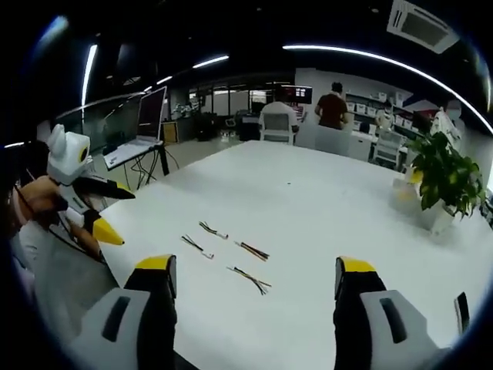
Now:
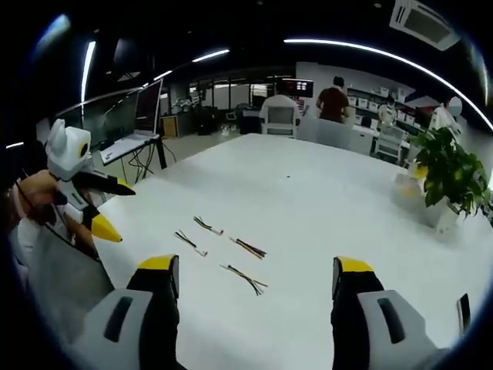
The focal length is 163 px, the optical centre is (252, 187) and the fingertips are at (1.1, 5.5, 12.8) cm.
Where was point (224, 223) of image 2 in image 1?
[228, 228]
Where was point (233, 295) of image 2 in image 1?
[239, 295]
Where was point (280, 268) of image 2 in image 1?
[282, 270]
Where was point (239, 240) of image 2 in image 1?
[244, 244]
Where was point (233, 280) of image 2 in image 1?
[239, 282]
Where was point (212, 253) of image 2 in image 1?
[218, 256]
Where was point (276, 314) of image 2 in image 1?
[280, 312]
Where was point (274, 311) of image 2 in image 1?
[278, 309]
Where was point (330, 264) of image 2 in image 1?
[332, 265]
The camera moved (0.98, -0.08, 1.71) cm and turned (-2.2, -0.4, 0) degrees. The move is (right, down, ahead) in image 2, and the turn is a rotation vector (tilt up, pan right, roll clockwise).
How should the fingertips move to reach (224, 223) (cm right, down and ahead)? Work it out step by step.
In image 1: (228, 228)
Lens distortion: small
Corrected for the turn = (228, 228) rotated by (2.2, 0.4, 0) degrees = (229, 221)
Parallax in x = 229 - 224 = 5 px, too small to triangulate
Estimated depth ≈ 36.8 cm
Right of the camera ≈ -6.4 cm
Down from the camera ≈ 8.6 cm
From the fingertips = (right, down, depth) - fingertips = (-6.4, 8.6, 36.8) - (1.1, 5.5, 12.8) = (-7.5, 3.1, 24.0) cm
Is that point where the fingertips would close? no
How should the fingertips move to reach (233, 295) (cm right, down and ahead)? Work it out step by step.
In image 1: (239, 295)
Lens distortion: too large to triangulate
Estimated depth ≈ 21.8 cm
Right of the camera ≈ -3.1 cm
Down from the camera ≈ 17.4 cm
From the fingertips = (right, down, depth) - fingertips = (-3.1, 17.4, 21.8) - (1.1, 5.5, 12.8) = (-4.2, 11.9, 9.0) cm
Is that point where the fingertips would close? no
